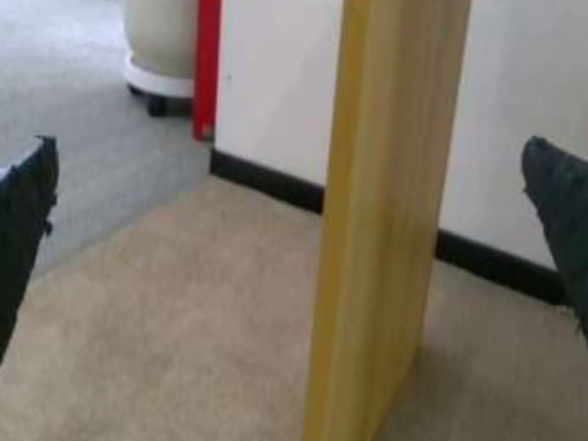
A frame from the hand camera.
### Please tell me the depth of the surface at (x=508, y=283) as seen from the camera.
It's roughly 42.0 in from the lens.

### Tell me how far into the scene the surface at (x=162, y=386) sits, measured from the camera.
It's roughly 30.0 in from the lens.

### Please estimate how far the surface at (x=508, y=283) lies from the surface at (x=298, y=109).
Estimated: 18.7 in.

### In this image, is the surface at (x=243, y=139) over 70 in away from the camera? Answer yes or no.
no

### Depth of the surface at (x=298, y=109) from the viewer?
I'd estimate 47.3 in.

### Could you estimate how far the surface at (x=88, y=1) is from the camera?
That's 117.7 in.

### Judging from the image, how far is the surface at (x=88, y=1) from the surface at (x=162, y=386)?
Straight line: 104.1 in.

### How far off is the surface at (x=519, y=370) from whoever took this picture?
Roughly 34.9 in.

